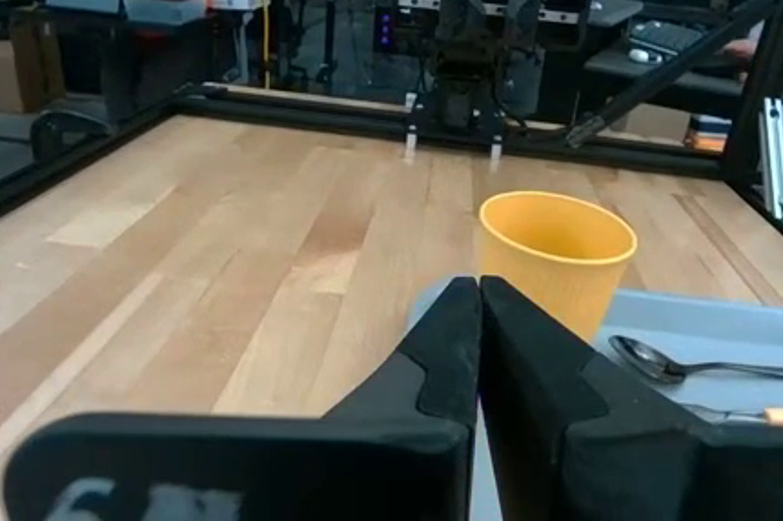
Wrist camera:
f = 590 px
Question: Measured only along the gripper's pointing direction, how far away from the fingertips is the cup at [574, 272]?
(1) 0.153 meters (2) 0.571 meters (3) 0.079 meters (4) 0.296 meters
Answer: 1

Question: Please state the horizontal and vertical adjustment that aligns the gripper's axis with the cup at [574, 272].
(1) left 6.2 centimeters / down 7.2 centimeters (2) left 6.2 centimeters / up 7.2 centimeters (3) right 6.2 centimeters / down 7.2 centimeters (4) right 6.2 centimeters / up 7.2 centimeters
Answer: 3

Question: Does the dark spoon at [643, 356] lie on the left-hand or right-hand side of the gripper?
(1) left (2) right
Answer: 2

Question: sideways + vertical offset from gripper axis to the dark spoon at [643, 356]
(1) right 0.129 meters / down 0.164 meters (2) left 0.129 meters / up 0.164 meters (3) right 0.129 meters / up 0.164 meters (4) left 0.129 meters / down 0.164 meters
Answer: 1

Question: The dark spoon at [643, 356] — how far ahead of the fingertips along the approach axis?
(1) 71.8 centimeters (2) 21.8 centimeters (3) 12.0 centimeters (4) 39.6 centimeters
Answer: 2

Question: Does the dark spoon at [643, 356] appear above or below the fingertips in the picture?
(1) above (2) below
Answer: 2

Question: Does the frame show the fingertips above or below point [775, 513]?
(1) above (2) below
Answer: 1

